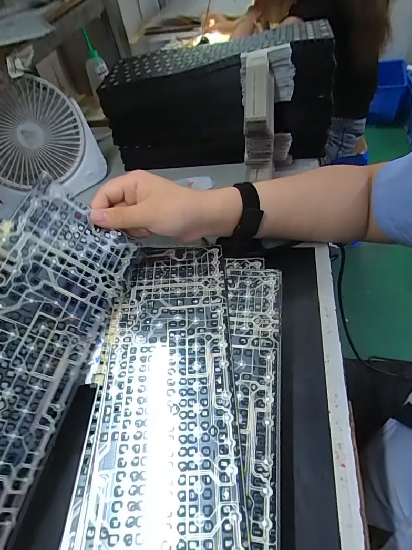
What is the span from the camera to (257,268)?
35.9cm

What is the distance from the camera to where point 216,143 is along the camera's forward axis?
0.557 m

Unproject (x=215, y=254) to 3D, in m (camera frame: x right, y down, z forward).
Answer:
(0.012, -0.025, 0.375)

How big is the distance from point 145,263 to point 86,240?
0.274 ft

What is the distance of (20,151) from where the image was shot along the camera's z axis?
492 mm

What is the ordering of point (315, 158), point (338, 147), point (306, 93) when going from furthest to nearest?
point (338, 147) > point (315, 158) > point (306, 93)

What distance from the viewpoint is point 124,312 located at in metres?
0.331

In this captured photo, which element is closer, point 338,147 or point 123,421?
point 123,421

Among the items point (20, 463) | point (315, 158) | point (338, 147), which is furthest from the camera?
point (338, 147)

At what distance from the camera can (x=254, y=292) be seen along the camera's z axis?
0.336 m

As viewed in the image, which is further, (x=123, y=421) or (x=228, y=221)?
(x=228, y=221)

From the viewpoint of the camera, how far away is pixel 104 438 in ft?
0.855

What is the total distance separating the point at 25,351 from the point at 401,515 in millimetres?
409

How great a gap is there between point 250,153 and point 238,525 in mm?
421

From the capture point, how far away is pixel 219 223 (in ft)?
1.139

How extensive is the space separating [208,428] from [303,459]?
9.1 cm

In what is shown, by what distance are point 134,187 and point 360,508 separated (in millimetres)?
345

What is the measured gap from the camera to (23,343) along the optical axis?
0.857ft

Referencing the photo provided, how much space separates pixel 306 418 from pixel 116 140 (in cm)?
55.0

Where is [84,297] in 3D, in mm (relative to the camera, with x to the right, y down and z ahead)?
(-119, 22, 302)

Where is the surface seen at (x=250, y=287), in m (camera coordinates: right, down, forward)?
(0.049, 0.014, 0.340)

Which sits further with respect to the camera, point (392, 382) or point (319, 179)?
point (392, 382)

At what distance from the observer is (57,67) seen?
825 millimetres
